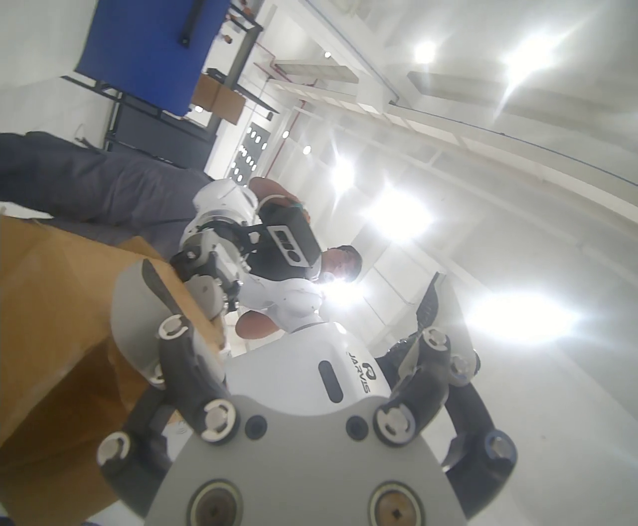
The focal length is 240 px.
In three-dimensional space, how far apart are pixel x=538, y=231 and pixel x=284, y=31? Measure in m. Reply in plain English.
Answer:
Estimated: 6.16 m.
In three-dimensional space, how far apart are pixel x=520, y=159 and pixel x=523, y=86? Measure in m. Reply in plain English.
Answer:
Estimated: 1.08 m.
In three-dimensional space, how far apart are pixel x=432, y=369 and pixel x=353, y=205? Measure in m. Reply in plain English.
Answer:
Estimated: 5.49 m.
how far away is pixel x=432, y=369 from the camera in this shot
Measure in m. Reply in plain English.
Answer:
Roughly 0.07 m from the viewpoint.
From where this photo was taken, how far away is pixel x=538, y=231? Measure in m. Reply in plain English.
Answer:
The depth is 3.29 m.
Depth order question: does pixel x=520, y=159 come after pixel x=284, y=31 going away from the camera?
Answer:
nope
